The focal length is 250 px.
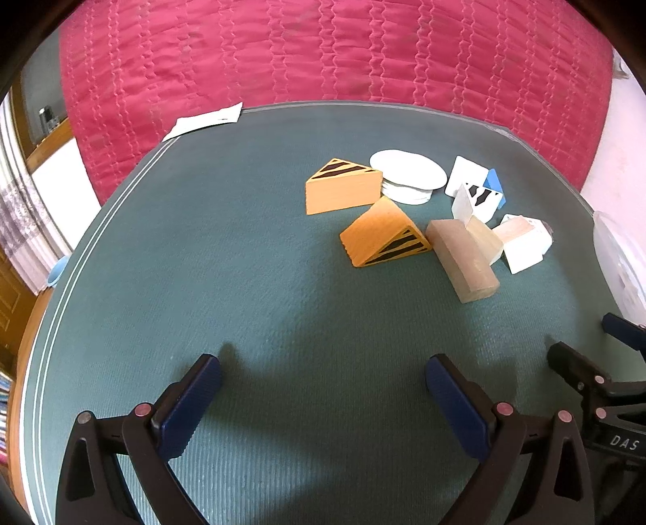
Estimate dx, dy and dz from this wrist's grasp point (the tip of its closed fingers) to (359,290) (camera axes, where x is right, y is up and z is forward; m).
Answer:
(0.020, 0.031, 0.007)

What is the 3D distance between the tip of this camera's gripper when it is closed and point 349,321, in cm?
2.1

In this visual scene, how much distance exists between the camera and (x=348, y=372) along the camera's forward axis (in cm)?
11.0

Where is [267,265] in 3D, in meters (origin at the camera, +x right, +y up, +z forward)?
(-0.034, 0.011, 0.148)

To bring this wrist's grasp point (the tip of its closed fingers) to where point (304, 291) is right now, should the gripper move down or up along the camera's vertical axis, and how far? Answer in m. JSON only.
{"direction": "up", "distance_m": 0.030}

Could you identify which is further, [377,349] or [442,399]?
[377,349]

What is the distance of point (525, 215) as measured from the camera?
0.627 feet

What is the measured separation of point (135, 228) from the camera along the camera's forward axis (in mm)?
179

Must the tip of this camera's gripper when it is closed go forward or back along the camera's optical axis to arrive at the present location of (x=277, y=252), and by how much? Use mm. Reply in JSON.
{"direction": "forward", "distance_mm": 24}

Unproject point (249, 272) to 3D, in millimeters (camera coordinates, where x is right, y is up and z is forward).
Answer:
(-45, 7, 145)

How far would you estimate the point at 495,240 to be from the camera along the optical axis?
0.132 meters

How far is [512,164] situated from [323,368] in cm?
40.4

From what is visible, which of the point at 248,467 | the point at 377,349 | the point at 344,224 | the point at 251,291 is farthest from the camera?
the point at 344,224

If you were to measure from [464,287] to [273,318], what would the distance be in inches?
4.24

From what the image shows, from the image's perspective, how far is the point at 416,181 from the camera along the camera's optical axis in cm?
17.2

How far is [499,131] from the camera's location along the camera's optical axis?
37.9 cm

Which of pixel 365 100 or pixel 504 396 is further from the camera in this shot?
pixel 365 100

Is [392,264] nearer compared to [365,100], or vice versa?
[392,264]

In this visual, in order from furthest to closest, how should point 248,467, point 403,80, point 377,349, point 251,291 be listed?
point 403,80, point 251,291, point 377,349, point 248,467

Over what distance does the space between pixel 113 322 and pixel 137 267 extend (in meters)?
0.048

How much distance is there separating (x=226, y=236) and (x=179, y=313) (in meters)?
0.065

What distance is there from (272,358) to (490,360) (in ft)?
0.383

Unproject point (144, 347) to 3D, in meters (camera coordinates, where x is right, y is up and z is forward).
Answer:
(-0.103, -0.037, 0.113)

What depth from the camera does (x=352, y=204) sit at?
7.10 inches

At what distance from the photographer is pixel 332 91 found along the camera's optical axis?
1.321 feet

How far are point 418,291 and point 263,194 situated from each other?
14.7cm

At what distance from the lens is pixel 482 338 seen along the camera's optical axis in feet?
0.386
